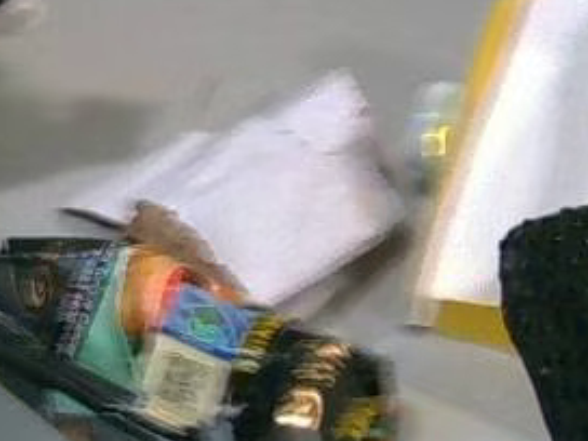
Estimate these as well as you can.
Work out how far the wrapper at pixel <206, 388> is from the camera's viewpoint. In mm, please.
around 197 mm

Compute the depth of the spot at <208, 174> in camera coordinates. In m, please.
around 0.252 m

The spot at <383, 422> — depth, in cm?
around 20.4 cm

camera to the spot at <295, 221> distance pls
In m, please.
around 0.238 m

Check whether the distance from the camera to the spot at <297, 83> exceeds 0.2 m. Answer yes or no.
yes

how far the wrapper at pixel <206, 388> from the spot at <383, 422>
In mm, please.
around 40 mm

